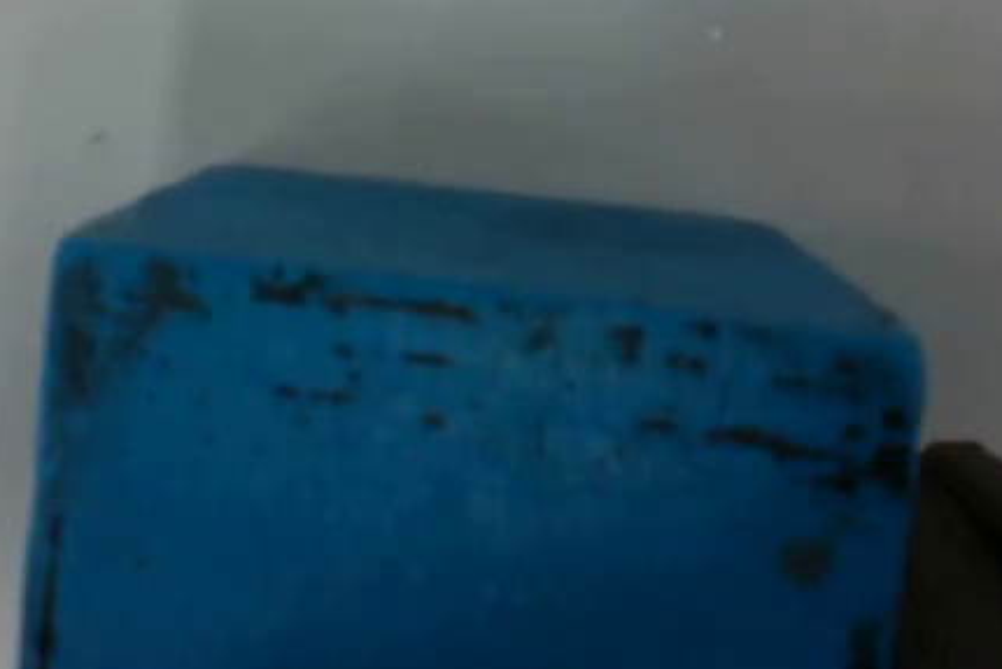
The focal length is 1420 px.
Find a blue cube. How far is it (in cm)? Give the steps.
Position in the image: (411, 434)
Endpoints: (43, 426), (916, 426)
Apparent span = 916 − 43 = 873 px
Physical span ≈ 5.2 cm
Distance from the camera = focal length × physical span / apparent span = 1420 × 5.2 / 873 = 8.5 cm
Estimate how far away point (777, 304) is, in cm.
8.8
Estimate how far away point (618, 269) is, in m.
0.094
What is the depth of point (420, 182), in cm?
12.8
